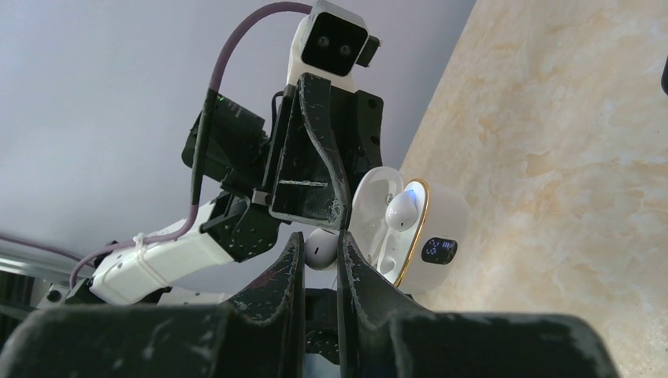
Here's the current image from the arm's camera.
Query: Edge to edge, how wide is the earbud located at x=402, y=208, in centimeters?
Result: 1.4
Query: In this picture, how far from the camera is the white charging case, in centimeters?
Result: 14.4
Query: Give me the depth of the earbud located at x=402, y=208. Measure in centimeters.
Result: 14.7
